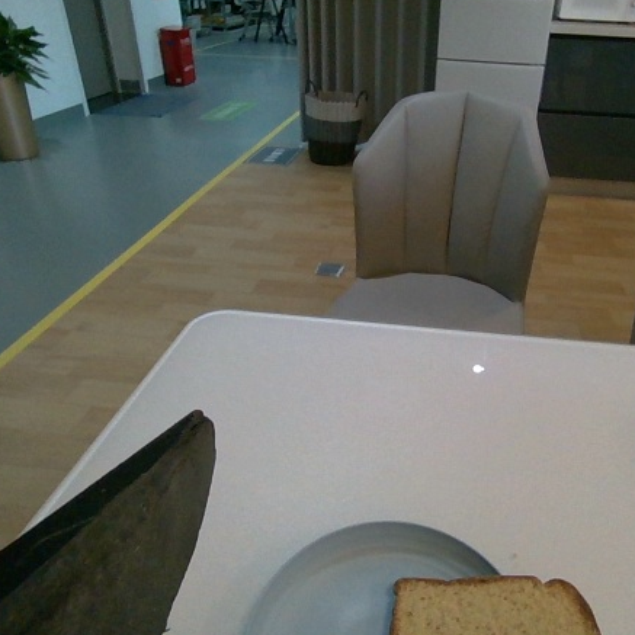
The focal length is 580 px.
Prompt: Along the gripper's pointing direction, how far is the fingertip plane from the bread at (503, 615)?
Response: 16.1 centimetres.

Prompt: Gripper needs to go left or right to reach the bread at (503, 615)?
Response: Right.

